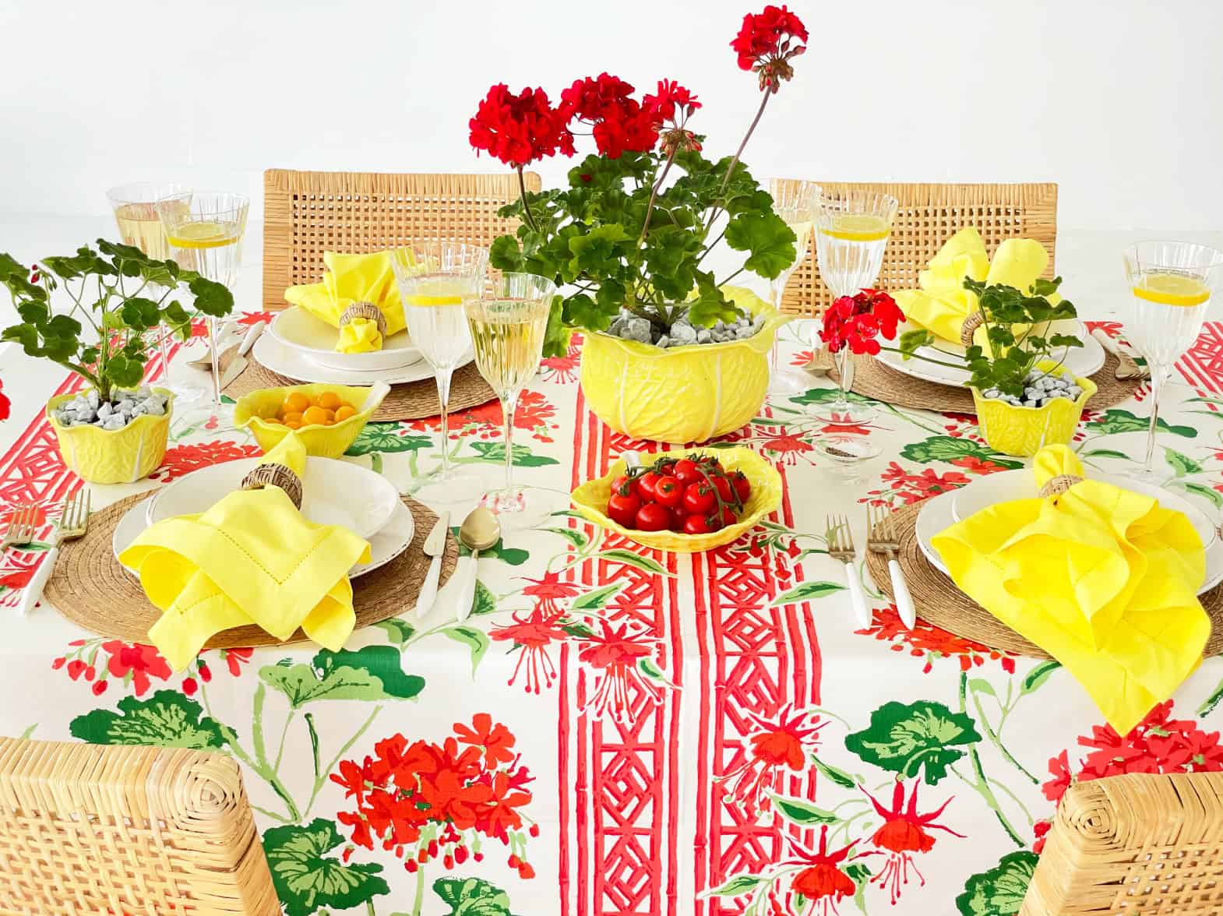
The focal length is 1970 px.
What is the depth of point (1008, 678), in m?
1.686
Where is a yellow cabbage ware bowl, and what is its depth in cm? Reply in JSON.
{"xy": [690, 542], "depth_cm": 179.5}
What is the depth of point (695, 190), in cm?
202.4
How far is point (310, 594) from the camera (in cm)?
169.4
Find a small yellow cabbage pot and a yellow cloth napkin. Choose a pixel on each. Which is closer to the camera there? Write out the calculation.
Small yellow cabbage pot: at (680, 382), depth ≈ 200.1 cm
Yellow cloth napkin: at (1091, 585), depth ≈ 168.7 cm
Compare the depths: 168.7 < 200.1
Closer to the camera: yellow cloth napkin
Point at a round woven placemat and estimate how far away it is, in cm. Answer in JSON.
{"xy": [132, 614], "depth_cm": 174.1}
